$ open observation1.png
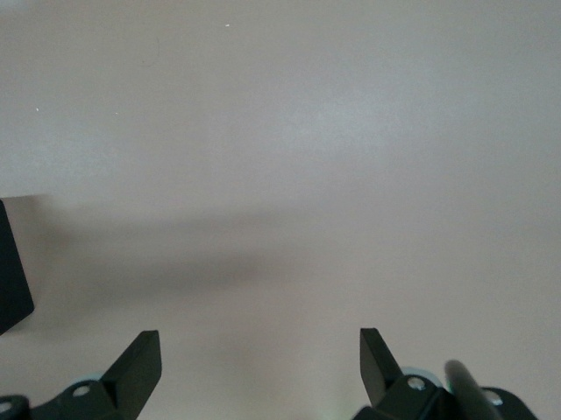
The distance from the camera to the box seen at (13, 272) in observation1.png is 58.9 centimetres.
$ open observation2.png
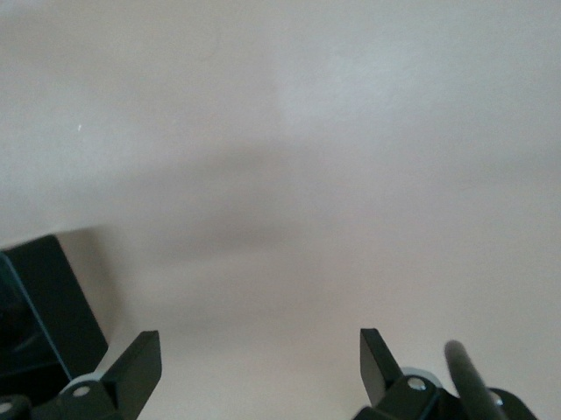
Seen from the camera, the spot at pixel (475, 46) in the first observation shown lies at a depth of 54.7 centimetres.
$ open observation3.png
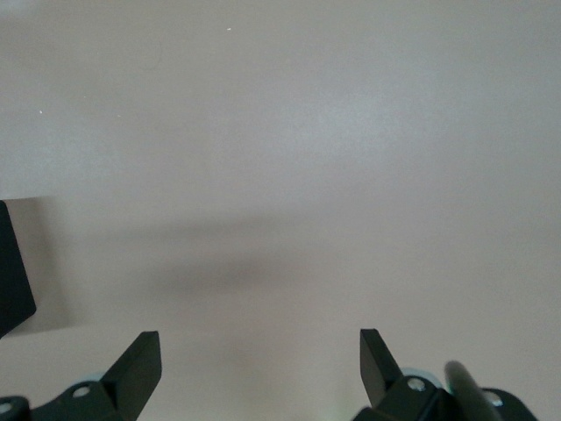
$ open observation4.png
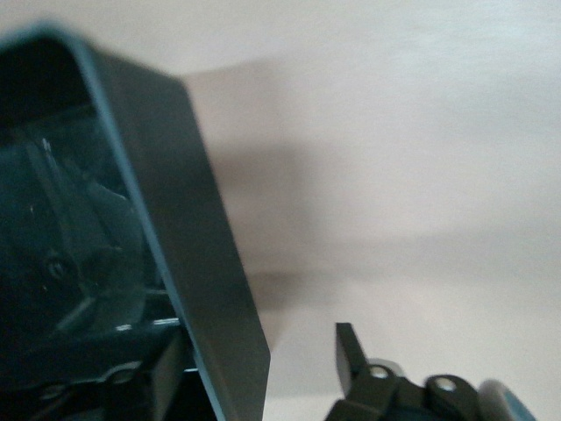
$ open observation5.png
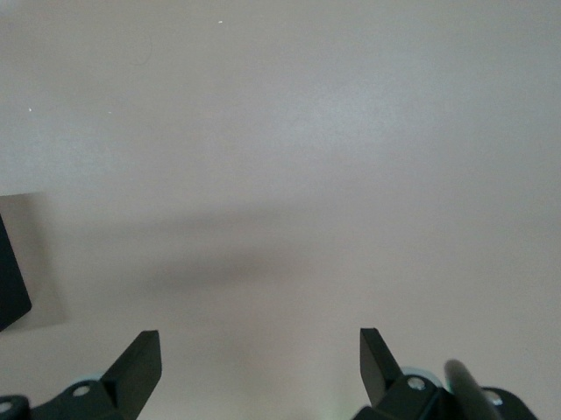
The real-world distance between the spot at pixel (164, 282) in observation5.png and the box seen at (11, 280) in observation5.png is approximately 26.1 centimetres.
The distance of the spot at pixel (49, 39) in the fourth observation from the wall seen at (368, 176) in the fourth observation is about 16.9 centimetres.
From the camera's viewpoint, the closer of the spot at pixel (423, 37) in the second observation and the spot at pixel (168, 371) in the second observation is the spot at pixel (423, 37) in the second observation.
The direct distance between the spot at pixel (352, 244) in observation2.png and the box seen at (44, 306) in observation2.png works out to 43.8 centimetres.
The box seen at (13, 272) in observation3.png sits 58.8 centimetres from the camera.
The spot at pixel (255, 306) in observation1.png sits 62.6 centimetres from the camera.
